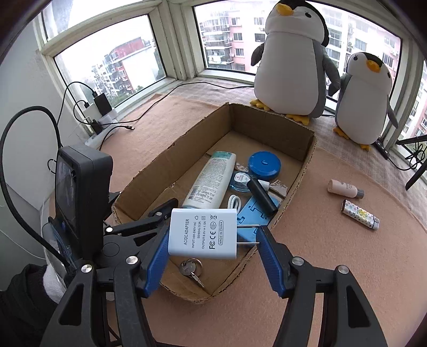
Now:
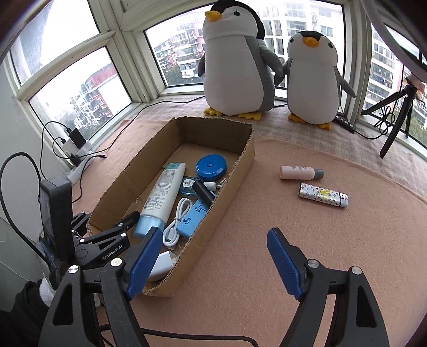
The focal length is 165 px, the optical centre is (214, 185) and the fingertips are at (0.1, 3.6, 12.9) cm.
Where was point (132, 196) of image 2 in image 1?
[168, 180]
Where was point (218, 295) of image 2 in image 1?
[259, 301]
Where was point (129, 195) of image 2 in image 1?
[166, 178]
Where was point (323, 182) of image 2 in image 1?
[361, 202]
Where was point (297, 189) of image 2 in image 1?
[341, 205]
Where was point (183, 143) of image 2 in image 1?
[231, 131]
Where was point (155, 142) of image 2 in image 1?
[204, 125]
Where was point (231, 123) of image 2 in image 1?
[293, 124]
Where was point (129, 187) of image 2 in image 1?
[169, 170]
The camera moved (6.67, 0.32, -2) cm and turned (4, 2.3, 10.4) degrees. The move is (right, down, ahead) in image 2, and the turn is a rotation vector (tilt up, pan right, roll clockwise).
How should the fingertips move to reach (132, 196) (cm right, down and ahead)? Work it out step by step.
Same point in image 1: (168, 180)
Lens distortion: too large to triangulate
Estimated depth ≈ 26.7 cm
Right of the camera ≈ -14.6 cm
Down from the camera ≈ 2.0 cm
From the fingertips = (right, down, depth) - fingertips = (-14.6, 2.0, 26.7) - (0.1, 3.6, 12.9) = (-14.7, -1.6, 13.8) cm
Between the fingers? no
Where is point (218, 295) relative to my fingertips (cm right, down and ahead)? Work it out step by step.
Same point in image 1: (259, 301)
Lens distortion: too large to triangulate
Estimated depth ≈ 16.6 cm
Right of the camera ≈ 0.5 cm
Down from the camera ≈ 13.2 cm
From the fingertips = (right, down, depth) - fingertips = (0.5, 13.2, 16.6) - (0.1, 3.6, 12.9) = (0.4, 9.6, 3.7) cm
Between the fingers? no
